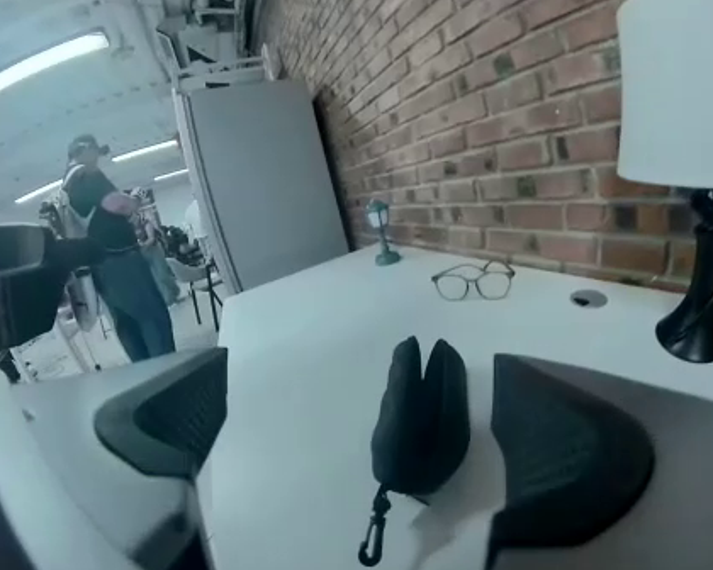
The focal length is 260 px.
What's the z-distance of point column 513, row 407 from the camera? Point column 513, row 407 sits about 7.7 centimetres away.
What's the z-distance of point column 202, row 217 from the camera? Point column 202, row 217 sits about 85.0 centimetres away.
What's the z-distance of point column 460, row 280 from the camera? Point column 460, row 280 sits about 51.5 centimetres away.
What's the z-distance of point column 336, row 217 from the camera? Point column 336, row 217 sits about 107.6 centimetres away.
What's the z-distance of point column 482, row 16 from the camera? Point column 482, row 16 sits about 27.8 centimetres away.
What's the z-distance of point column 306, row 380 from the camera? Point column 306, row 380 sits about 35.6 centimetres away.
